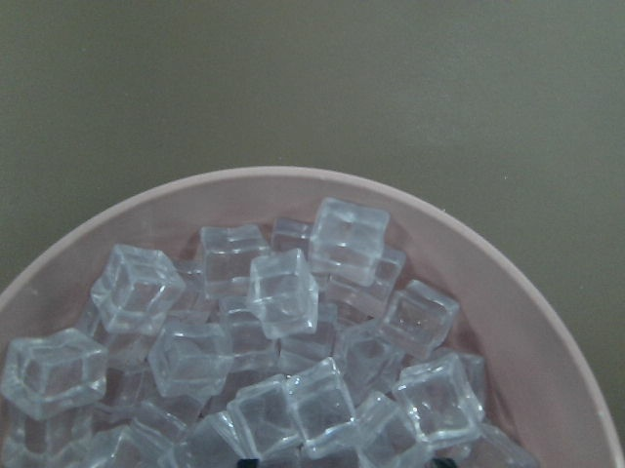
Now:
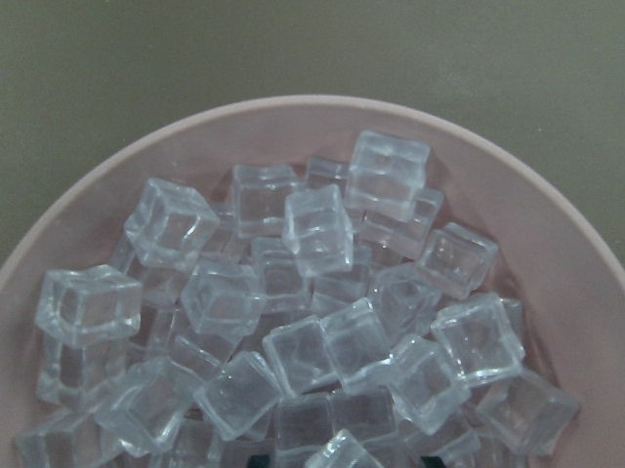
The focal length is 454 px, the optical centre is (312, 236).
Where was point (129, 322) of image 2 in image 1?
[95, 385]
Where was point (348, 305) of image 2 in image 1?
[314, 364]
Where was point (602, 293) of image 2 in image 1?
[554, 357]
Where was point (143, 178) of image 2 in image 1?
[110, 244]
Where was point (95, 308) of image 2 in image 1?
[60, 376]
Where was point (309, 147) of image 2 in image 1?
[275, 210]
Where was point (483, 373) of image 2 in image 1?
[445, 434]
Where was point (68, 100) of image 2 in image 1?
[44, 148]
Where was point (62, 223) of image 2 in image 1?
[28, 293]
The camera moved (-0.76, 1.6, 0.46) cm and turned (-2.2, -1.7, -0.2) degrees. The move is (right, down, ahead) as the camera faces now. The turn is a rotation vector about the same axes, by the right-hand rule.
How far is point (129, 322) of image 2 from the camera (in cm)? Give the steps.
In image 1: (95, 385)
Lens distortion: small
Corrected for the turn = (95, 385) rotated by (2.2, 1.7, 0.2) degrees = (113, 363)
Parallax in y = 363 - 322 = 41 px
Pixels from centre = 363 - 236 = 127 px
Depth = (focal length * move down - pixels from centre * move ahead) / parallax = (454 * 1.6 - 127 * 0.46) / 41 = (726.4 - 58.42) / 41 = 667.98 / 41 = 16.3 cm
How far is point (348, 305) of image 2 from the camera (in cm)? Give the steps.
In image 1: (314, 364)
Lens distortion: small
Corrected for the turn = (314, 364) rotated by (2.2, 1.7, 0.2) degrees = (327, 345)
Parallax in y = 345 - 305 = 40 px
Pixels from centre = 345 - 236 = 109 px
Depth = (focal length * move down - pixels from centre * move ahead) / parallax = (454 * 1.6 - 109 * 0.46) / 40 = (726.4 - 50.14) / 40 = 676.26 / 40 = 16.9 cm
